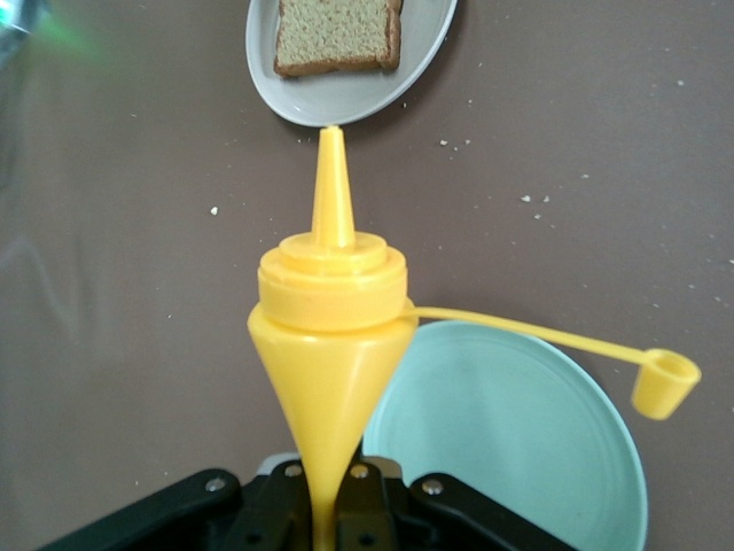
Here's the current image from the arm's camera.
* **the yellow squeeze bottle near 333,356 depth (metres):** 0.103
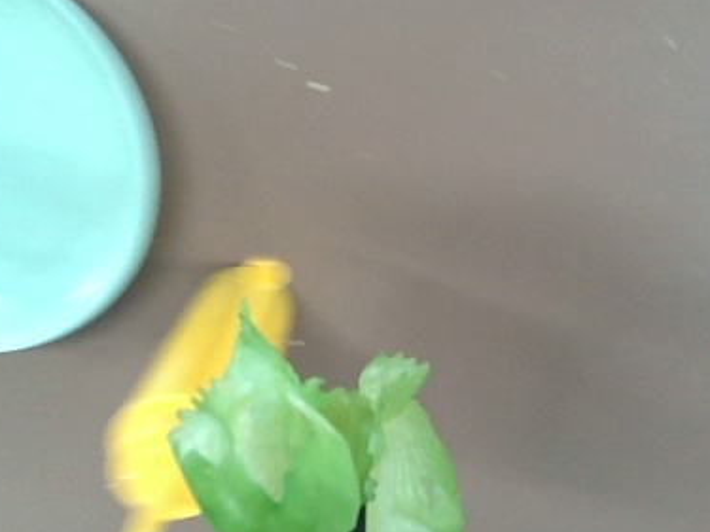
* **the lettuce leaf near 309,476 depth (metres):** 0.135
